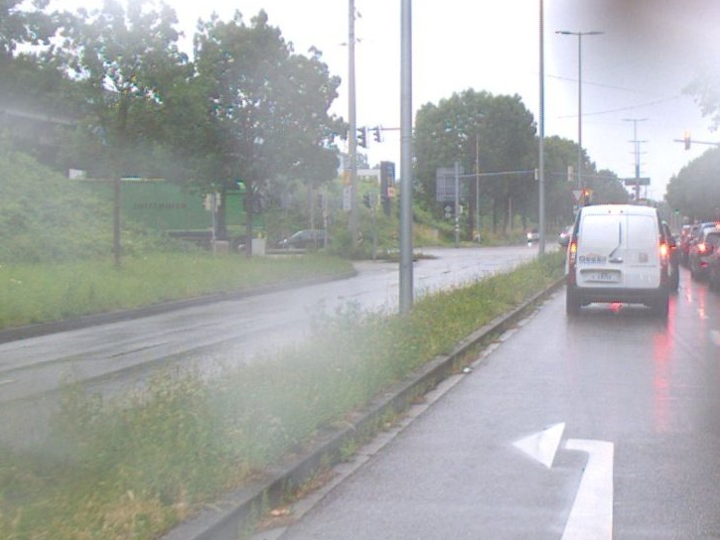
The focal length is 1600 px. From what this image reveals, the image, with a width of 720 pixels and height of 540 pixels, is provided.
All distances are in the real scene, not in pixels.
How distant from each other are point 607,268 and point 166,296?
12.0m

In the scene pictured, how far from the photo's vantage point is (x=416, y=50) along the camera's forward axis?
64.8 feet

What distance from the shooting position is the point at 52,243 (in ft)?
154

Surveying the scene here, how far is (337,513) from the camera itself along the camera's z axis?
8369mm

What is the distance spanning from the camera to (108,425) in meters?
9.34

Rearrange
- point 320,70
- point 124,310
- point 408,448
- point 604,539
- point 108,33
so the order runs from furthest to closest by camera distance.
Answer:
point 320,70 > point 108,33 > point 124,310 > point 408,448 > point 604,539

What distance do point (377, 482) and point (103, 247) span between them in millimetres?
42152

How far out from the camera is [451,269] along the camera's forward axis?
24448 mm

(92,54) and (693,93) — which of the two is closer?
(92,54)

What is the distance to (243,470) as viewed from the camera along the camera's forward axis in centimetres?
850

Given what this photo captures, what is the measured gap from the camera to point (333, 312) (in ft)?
46.1

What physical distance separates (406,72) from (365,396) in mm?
8579

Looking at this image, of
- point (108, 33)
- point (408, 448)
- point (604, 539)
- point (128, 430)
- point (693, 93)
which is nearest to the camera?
point (604, 539)

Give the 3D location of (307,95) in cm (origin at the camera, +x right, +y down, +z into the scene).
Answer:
(-186, -598, 5815)

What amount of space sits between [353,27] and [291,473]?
72.1 meters

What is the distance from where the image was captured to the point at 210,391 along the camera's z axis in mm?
10075

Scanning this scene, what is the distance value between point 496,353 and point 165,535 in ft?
36.9

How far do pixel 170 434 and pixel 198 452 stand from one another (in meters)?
0.22

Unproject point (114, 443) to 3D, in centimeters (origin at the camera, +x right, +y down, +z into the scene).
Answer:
(-130, 88, 884)

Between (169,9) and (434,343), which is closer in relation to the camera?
(434,343)

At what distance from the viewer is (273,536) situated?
776cm

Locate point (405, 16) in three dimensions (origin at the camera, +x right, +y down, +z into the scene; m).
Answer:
(0.56, -2.96, 19.60)

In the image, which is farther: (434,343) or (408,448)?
(434,343)
